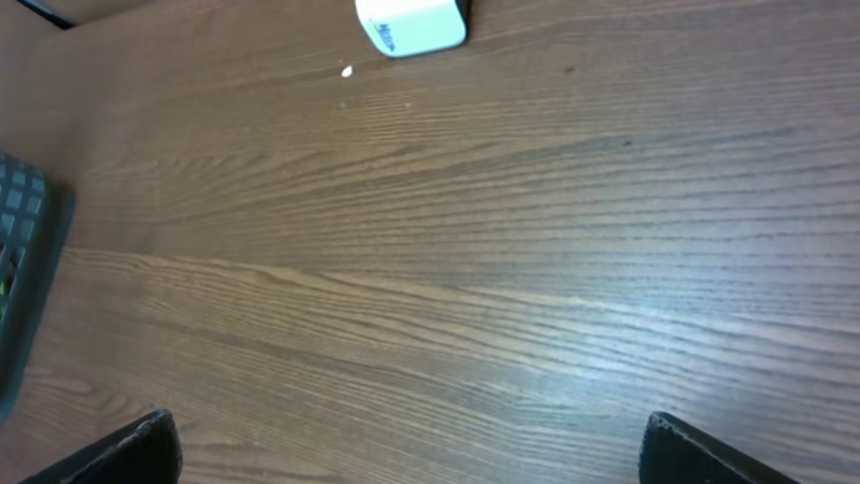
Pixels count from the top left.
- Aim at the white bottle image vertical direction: up
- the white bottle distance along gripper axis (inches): 15.3
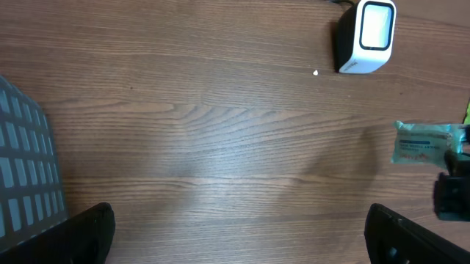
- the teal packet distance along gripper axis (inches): 10.2
